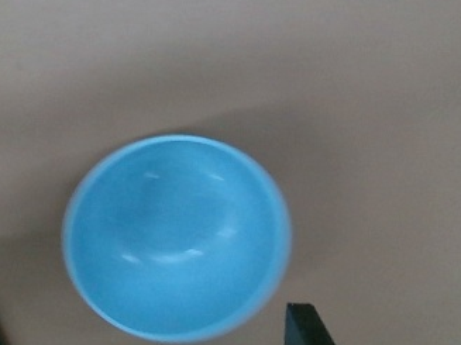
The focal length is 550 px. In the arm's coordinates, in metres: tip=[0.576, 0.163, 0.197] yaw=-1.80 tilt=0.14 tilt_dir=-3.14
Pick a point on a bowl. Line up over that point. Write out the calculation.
Bowl: pixel (176, 230)
Where the gripper would land: (134, 151)
Offset right in the image ≈ 0.026 m
Offset up in the image ≈ -0.067 m
Image right, in the arm's axes = (cos(yaw), sin(yaw)) = (cos(-1.80), sin(-1.80)) = (-0.227, -0.974)
Image up, in the arm's axes = (-sin(yaw), cos(yaw)) = (0.974, -0.227)
Move = offset right × image right + offset up × image up = 0.026 × (-0.227, -0.974) + (-0.067) × (0.974, -0.227) = (-0.071, -0.010) m
New position = tip + move = (0.576, 0.163) + (-0.071, -0.010) = (0.505, 0.153) m
Distance to move = √((-0.071)² + (-0.010)²) = 0.072 m
Lined up to begin with (within 0.02 m)? 0.072 ≥ 0.02, so no
